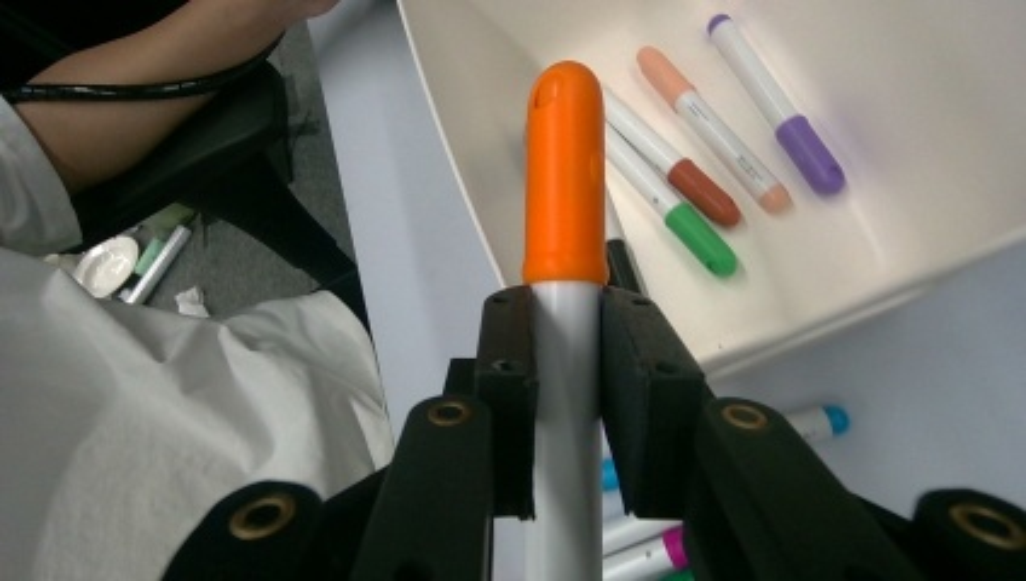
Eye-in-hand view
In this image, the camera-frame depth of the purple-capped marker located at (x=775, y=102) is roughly 0.294 m.
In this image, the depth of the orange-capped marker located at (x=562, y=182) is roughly 0.104 m.
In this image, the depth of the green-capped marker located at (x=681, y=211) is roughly 0.289 m.
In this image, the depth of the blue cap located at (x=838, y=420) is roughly 0.251 m.
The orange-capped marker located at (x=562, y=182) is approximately 0.016 m in width.
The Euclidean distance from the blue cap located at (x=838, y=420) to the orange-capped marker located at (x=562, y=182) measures 0.224 m.
